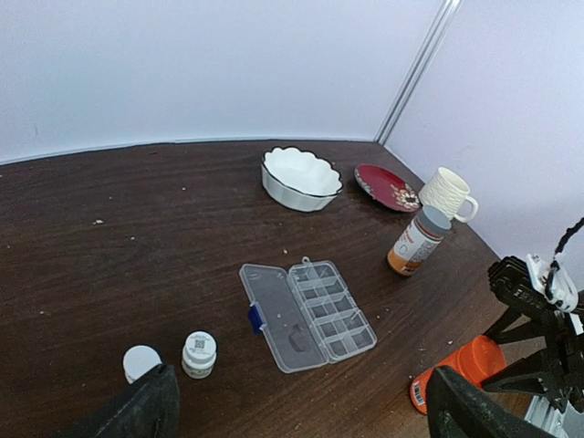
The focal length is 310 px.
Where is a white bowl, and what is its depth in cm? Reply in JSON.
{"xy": [303, 175], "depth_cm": 54.7}
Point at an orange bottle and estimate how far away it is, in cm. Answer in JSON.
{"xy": [477, 360], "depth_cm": 23.7}
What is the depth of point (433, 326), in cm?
40.3
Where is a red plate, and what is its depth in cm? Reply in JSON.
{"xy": [384, 186], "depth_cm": 64.7}
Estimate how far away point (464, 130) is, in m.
0.711
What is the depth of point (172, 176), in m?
0.447
